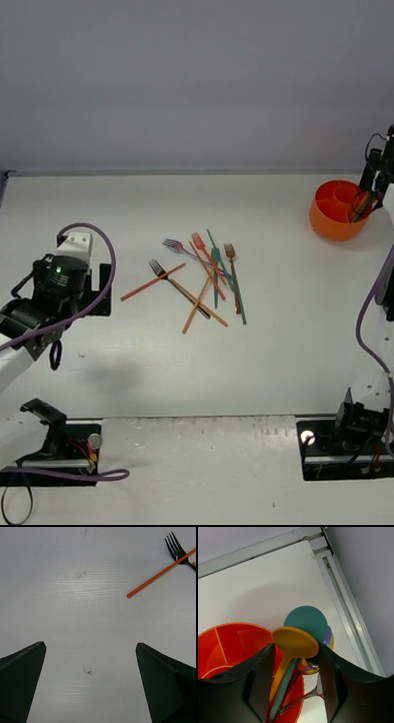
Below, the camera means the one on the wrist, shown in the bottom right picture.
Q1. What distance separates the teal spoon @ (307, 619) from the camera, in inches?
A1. The depth is 5.3in.

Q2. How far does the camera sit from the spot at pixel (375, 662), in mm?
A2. It's roughly 291mm from the lens.

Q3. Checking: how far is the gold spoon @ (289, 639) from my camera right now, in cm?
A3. It's 12.8cm away.

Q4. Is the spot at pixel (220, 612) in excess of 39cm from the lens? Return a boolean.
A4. False

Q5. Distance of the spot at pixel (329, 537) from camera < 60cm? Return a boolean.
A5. True

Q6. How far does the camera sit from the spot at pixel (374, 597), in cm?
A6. Approximately 25.3cm.

